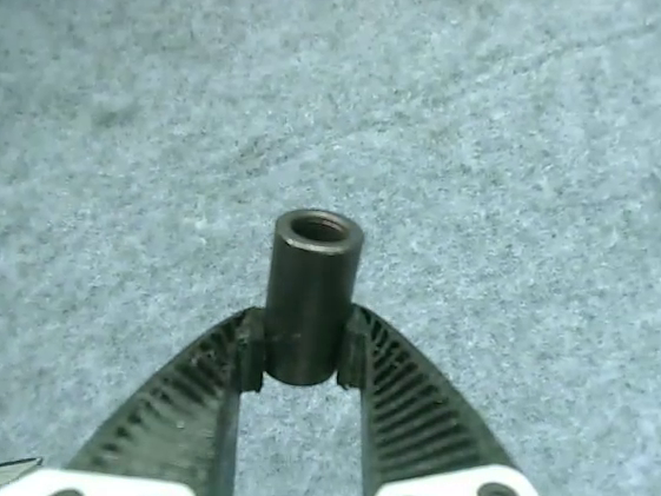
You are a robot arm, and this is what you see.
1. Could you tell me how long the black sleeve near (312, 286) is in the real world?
Around 40 mm, longest side.
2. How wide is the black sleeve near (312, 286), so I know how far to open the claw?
The black sleeve near (312, 286): about 18 mm.
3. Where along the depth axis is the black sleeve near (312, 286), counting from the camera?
The camera is 108 mm from the black sleeve near (312, 286).
